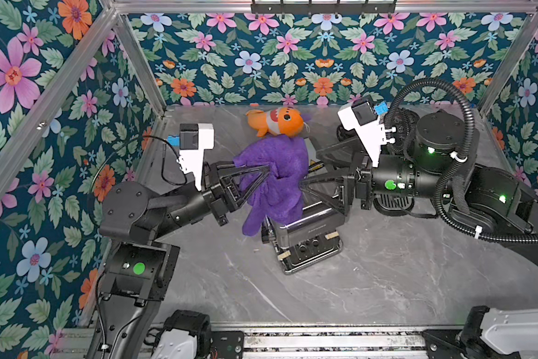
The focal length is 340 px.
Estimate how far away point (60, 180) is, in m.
0.784
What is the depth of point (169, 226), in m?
0.490
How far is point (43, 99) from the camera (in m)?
0.703
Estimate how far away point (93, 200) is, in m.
0.909
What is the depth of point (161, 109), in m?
1.249
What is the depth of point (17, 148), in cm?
62.3
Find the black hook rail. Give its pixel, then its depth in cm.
(367, 8), 93.3 cm
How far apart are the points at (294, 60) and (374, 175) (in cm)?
68.2
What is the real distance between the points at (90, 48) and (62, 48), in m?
0.071
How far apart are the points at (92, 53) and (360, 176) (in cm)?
76.2
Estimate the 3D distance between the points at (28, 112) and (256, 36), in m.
0.606
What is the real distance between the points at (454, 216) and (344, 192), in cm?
13.7
